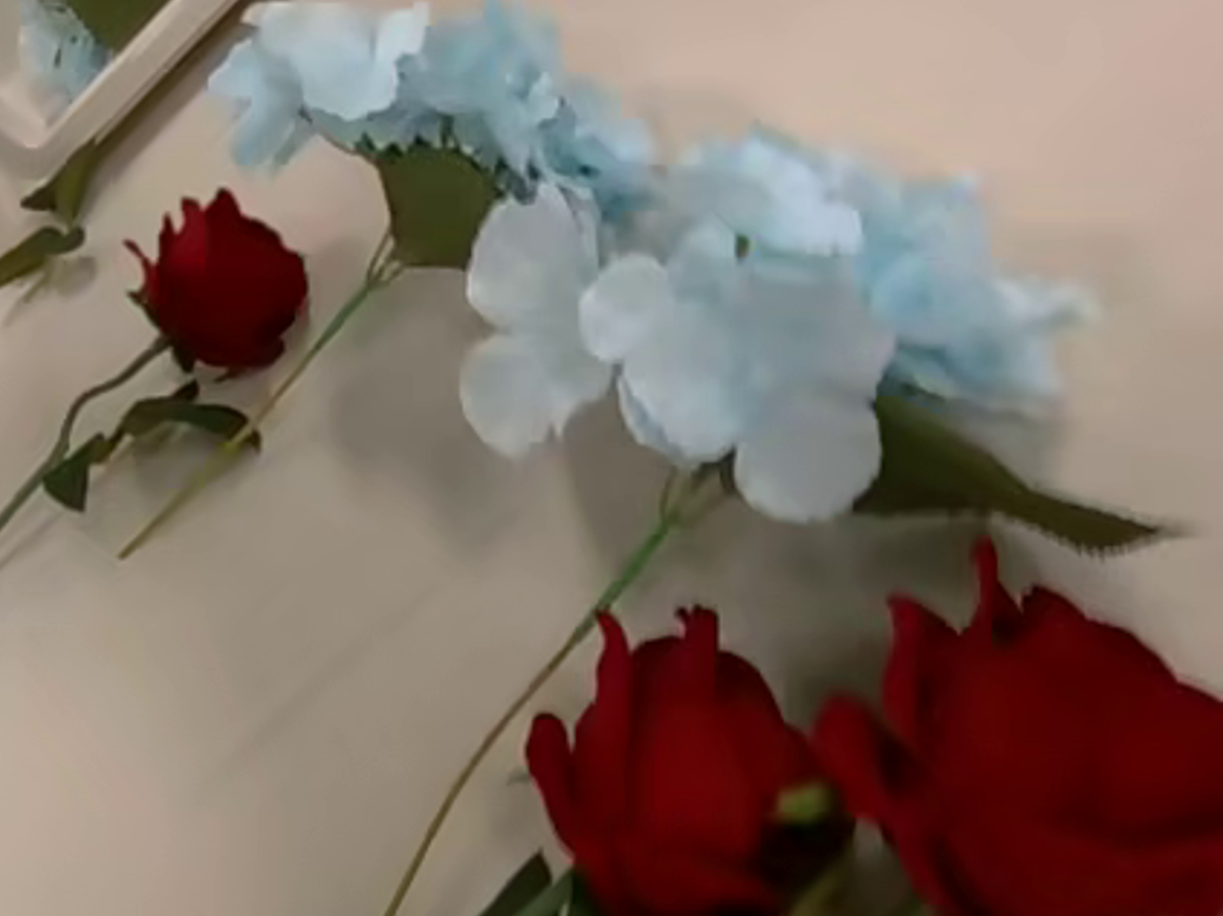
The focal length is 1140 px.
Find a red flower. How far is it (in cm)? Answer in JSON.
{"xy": [672, 796], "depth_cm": 24.9}
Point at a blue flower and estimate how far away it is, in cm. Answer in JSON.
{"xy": [790, 374], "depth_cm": 25.0}
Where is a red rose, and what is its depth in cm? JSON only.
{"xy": [1042, 784], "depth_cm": 21.2}
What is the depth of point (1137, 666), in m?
0.22
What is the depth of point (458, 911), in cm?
33.7
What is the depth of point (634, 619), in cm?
35.4
